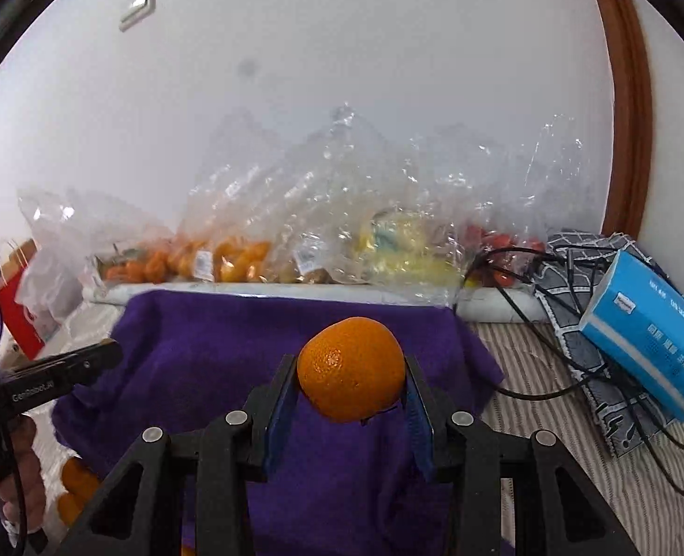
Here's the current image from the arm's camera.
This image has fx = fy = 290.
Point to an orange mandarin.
(351, 370)
